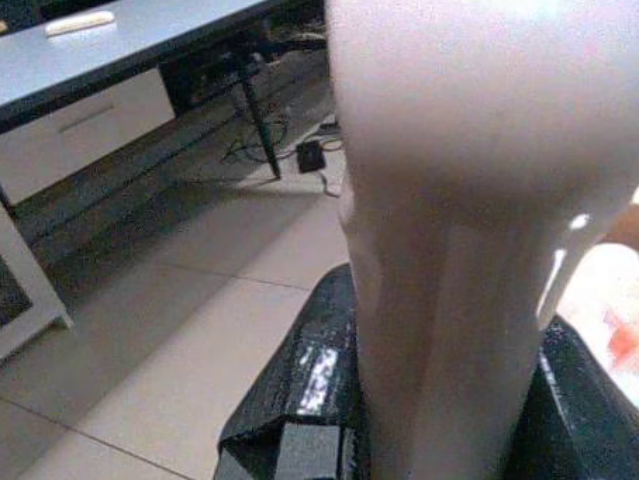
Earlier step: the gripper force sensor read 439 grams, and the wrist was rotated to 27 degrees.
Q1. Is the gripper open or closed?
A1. It can't be told for sure, because a large pale object covers most of the area where the jaws would meet.

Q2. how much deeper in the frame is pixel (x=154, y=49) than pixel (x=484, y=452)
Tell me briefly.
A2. Along the optical axis, pixel (x=154, y=49) is offset behind pixel (x=484, y=452) by 29.5 inches.

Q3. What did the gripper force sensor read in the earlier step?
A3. 439 grams

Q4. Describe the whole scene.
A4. A large, pale, shiny object fills much of the view in front of glossy black parts at the bottom. Behind it is a light tiled floor, with a desk that has a white drawer at the upper left. Dark cables and a small black box lie on the floor in the background.

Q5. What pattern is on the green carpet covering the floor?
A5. There's no green carpet; the floor is pale tile.

